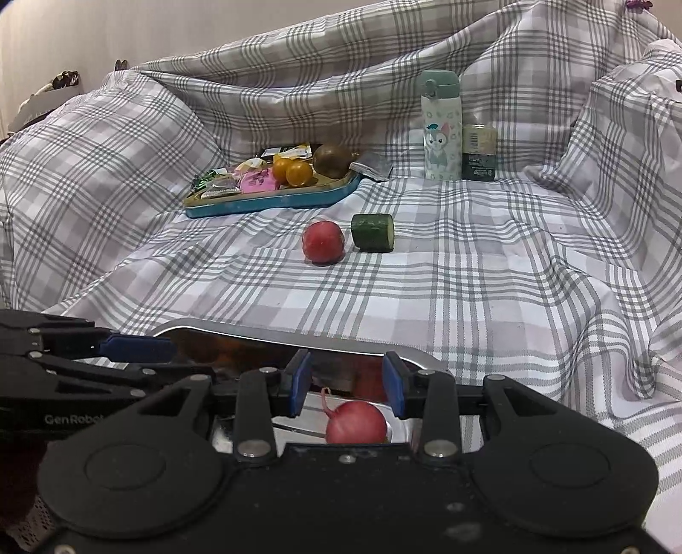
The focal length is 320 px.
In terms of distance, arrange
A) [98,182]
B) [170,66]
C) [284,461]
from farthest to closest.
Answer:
[170,66] > [98,182] > [284,461]

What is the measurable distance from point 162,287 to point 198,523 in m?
0.336

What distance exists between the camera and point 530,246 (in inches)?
11.14

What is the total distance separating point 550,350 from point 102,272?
0.594 meters

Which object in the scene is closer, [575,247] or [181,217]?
[575,247]

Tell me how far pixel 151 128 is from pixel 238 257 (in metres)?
0.405

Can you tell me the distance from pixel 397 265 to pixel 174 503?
0.272 metres

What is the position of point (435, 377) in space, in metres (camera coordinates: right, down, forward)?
(0.026, 0.029, 0.091)

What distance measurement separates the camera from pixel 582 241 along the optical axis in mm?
283

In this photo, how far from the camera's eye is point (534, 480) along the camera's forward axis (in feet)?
0.138

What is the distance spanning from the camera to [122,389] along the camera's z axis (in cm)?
10.3

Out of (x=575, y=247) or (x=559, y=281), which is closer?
(x=559, y=281)

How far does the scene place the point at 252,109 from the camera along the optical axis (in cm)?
52.9

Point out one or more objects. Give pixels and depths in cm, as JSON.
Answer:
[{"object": "red radish", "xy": [356, 422], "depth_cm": 14.0}]

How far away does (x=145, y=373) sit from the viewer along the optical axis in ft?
0.418

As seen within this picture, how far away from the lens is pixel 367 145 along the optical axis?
0.565m

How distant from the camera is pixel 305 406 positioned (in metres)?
0.204

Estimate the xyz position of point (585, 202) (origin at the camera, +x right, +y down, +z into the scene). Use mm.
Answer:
(339, -113, 356)
